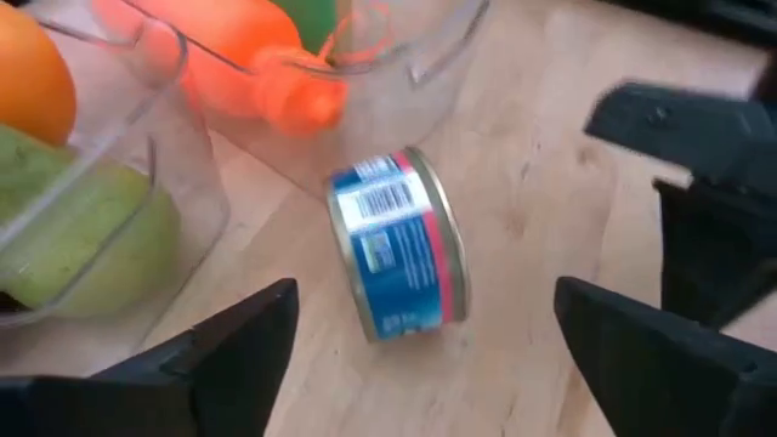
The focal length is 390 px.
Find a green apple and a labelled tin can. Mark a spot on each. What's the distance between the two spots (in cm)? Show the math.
Green apple: at (95, 248), depth ~ 16.4 cm
Labelled tin can: at (390, 208), depth ~ 15.7 cm
Gap across the image ~ 12.6 cm
Depth gap = 16.4 - 15.7 = 0.7 cm
Distance = sqrt(gap across the image**2 + depth gap**2) = sqrt(12.6**2 + 0.7**2) = 12.6 cm
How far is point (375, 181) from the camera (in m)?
0.164
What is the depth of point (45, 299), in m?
0.162
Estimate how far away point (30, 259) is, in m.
0.153
